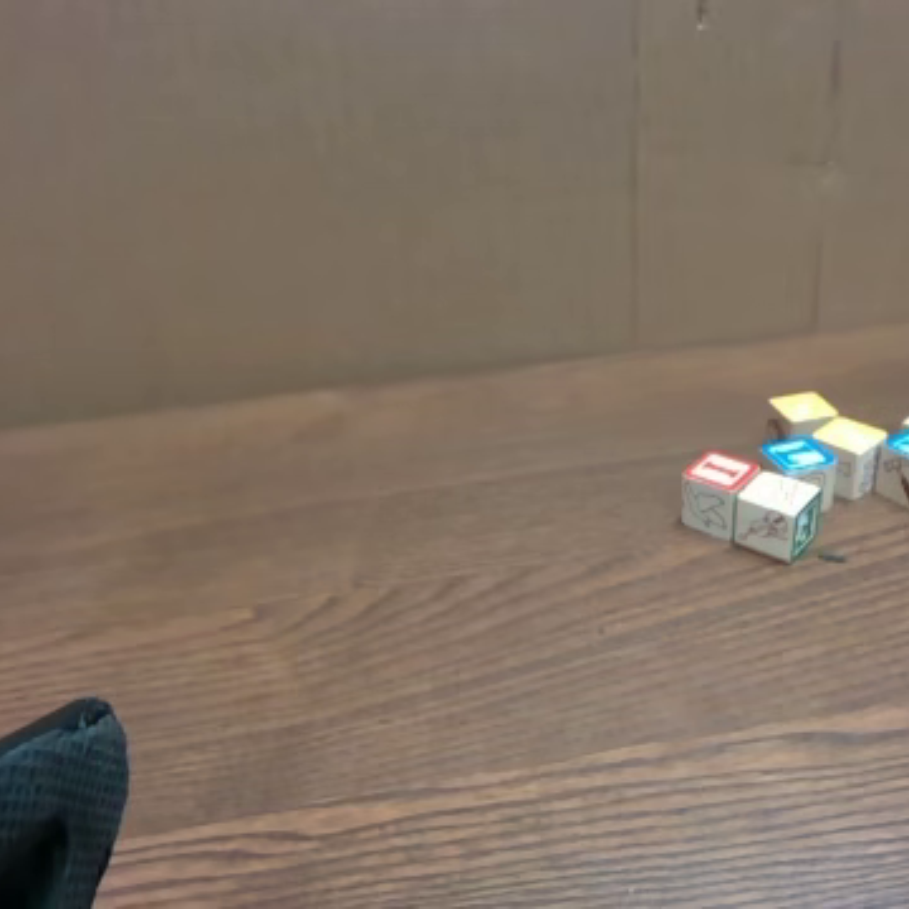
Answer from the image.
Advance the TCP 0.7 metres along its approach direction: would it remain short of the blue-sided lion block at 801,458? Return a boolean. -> false
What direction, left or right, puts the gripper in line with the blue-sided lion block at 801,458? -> right
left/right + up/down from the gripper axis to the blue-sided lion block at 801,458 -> right 0.132 metres, then down 0.114 metres
